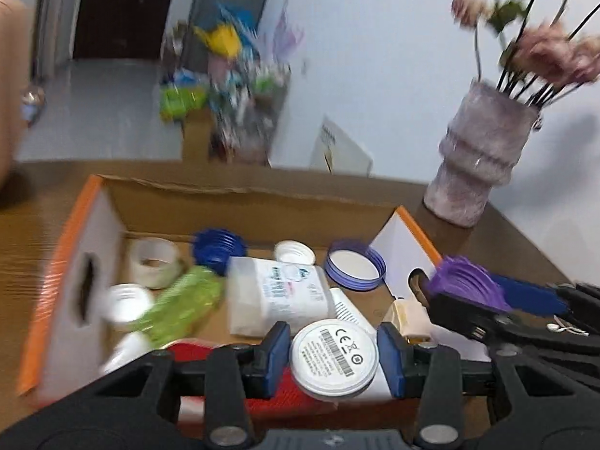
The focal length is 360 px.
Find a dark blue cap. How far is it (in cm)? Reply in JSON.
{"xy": [216, 248], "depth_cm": 33.4}
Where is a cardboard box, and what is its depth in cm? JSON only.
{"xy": [115, 202], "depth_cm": 30.1}
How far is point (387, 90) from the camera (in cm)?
113.4
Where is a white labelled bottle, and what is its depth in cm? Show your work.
Position in the image: (282, 294)
Edges: (226, 297), (331, 297)
Apparent span = 331 - 226 = 105 px
Actual span ≈ 8.7 cm
Distance = focal length × actual span / apparent span = 360 × 8.7 / 105 = 29.8 cm
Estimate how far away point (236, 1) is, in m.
2.275
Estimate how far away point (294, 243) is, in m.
0.383
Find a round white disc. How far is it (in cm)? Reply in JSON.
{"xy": [335, 359], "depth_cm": 12.8}
